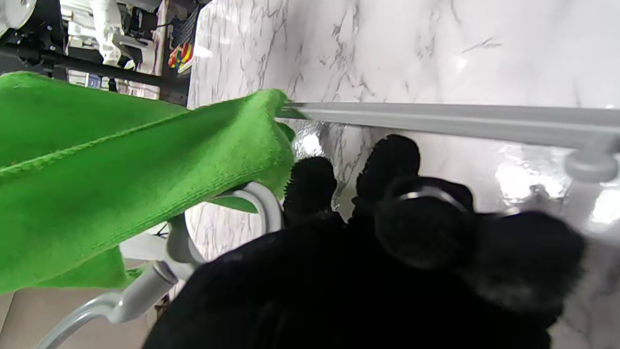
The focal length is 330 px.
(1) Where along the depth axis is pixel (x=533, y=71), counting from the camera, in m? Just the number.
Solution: 0.146
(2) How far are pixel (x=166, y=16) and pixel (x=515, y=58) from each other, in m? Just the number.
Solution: 1.468
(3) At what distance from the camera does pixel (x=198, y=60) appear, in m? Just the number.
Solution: 0.723
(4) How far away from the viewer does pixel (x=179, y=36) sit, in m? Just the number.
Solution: 1.188
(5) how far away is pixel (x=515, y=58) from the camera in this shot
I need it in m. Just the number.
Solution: 0.153
